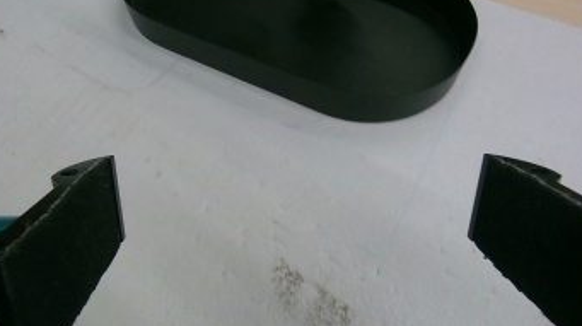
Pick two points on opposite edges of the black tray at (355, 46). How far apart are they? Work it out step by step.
True span ≈ 25.6 cm
Opposite edges: (140, 29), (473, 41)
Apparent span = sqrt((473 - 140)^2 + (41 - 29)^2) = 333 px
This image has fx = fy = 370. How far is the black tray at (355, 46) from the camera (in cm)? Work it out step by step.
Depth = focal length * true span / apparent span = 370 * 25.6 / 333 = 28.4 cm
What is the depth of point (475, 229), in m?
0.092
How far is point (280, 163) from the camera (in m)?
0.248
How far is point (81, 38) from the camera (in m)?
0.317
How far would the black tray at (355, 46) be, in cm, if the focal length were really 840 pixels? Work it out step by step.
Depth = focal length * true span / apparent span = 840 * 25.6 / 333 = 64.6 cm
